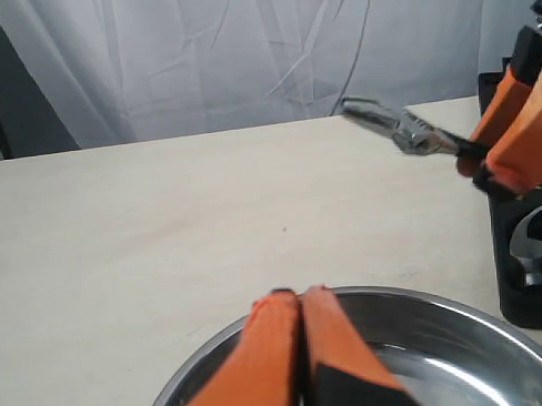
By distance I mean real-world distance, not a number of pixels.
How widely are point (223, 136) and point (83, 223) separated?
7.42 inches

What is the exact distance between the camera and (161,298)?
17.00 inches

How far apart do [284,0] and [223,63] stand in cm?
10.7

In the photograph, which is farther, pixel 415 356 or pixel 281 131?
pixel 281 131

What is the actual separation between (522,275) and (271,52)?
0.412m

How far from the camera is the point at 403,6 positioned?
2.098ft

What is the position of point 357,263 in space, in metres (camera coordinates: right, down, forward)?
(0.069, 0.049, 0.440)

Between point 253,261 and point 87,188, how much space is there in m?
0.215

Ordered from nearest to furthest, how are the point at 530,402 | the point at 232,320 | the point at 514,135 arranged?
1. the point at 514,135
2. the point at 530,402
3. the point at 232,320

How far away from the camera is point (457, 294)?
41.0cm

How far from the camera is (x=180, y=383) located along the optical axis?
1.075 ft

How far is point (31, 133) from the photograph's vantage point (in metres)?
0.812

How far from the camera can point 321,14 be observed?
0.638m

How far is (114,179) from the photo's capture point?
1.888ft

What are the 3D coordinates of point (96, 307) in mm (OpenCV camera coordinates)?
(-134, 80, 431)

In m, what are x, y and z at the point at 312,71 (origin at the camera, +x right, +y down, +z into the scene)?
(0.053, -0.168, 0.691)

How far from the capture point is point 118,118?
71.6cm

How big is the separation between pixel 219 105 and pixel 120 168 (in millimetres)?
175

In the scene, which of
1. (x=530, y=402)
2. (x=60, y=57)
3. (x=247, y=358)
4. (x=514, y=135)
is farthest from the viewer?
(x=60, y=57)

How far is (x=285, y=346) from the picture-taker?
9.0 centimetres

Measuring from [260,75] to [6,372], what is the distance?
437 millimetres

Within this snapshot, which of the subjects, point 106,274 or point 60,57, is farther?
point 60,57
